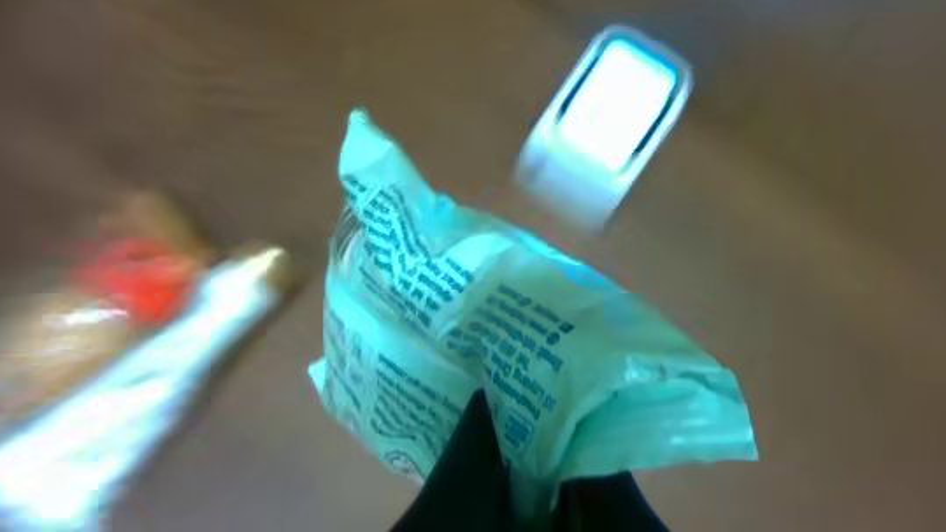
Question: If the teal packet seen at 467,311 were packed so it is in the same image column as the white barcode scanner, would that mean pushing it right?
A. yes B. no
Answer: A

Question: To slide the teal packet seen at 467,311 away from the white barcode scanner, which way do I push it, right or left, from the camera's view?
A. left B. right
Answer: A

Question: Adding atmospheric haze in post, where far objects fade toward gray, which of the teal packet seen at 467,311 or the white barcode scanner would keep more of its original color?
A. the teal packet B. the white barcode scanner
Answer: A

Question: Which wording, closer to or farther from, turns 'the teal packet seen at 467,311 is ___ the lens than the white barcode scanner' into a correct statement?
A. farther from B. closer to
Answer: B

